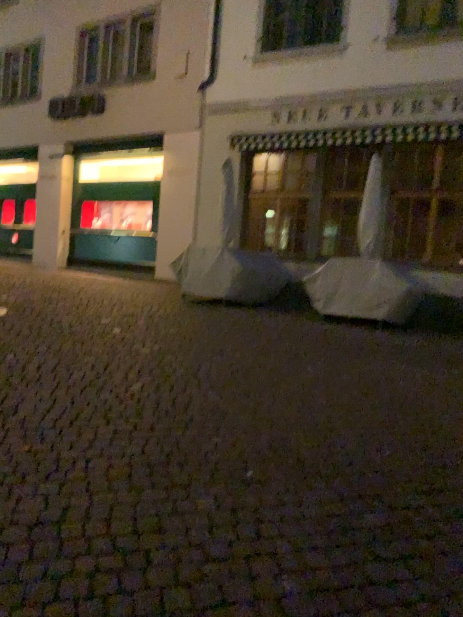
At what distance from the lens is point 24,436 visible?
2.91 metres

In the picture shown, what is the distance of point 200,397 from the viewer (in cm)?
361

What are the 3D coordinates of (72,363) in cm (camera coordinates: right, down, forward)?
(-132, 52, 429)

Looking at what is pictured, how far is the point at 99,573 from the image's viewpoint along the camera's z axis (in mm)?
1821

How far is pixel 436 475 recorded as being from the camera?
2.77m

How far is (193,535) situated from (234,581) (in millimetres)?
345

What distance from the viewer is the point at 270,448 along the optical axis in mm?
3025

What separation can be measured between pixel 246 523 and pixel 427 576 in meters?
0.75

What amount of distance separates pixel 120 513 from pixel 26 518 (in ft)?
1.26

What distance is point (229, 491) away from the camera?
8.27ft

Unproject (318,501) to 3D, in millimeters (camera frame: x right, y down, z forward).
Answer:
(425, 967, 2488)

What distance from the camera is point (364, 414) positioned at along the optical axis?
11.7 feet

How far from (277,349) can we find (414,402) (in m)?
1.29

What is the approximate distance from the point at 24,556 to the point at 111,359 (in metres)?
2.56

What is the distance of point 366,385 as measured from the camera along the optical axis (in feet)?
13.2

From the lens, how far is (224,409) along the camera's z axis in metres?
3.45

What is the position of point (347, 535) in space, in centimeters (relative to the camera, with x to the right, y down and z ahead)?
(50, 100, 221)
